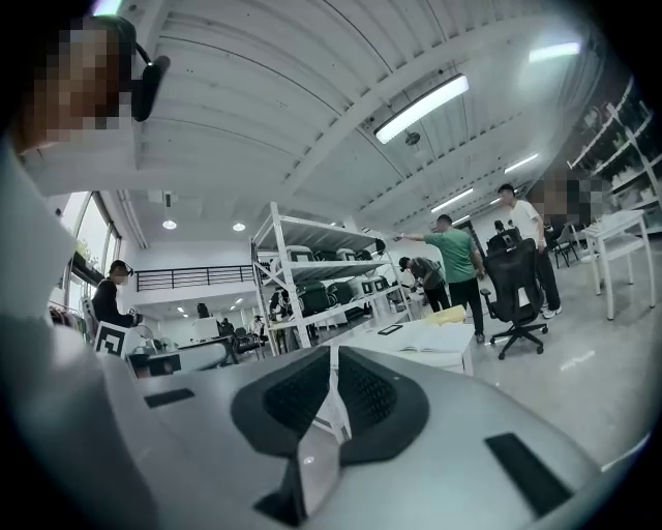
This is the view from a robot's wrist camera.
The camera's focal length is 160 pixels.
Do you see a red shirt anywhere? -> No
What distance separates the white table at x=445, y=356 from the camera? Round it. If something is missing from the image, reply 'N/A'. -> It's 0.4 m away.
Does this frame include the green shirt? -> Yes
